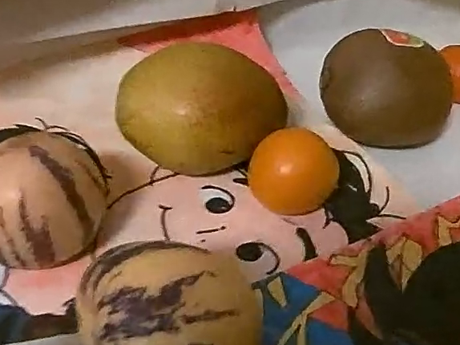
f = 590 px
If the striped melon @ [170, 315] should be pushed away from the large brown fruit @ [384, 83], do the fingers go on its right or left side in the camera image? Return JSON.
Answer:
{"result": "right"}
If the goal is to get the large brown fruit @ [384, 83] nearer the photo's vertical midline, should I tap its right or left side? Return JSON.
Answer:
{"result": "right"}
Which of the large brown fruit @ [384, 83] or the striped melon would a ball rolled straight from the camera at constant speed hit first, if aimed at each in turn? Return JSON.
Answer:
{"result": "the striped melon"}
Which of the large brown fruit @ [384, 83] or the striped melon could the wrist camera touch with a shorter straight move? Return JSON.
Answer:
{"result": "the striped melon"}
